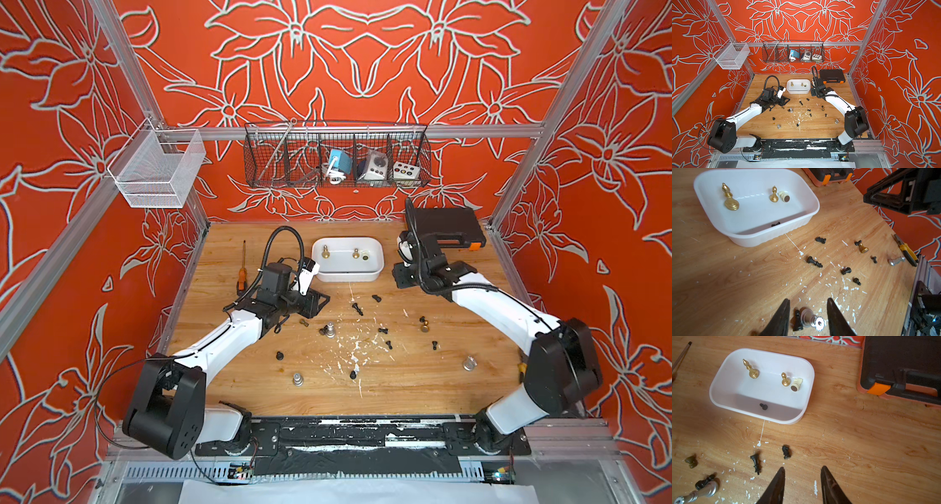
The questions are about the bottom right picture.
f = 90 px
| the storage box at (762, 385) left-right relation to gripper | left |
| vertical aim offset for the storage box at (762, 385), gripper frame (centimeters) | up 3.9 |
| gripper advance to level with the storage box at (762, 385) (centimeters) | 24.9 |
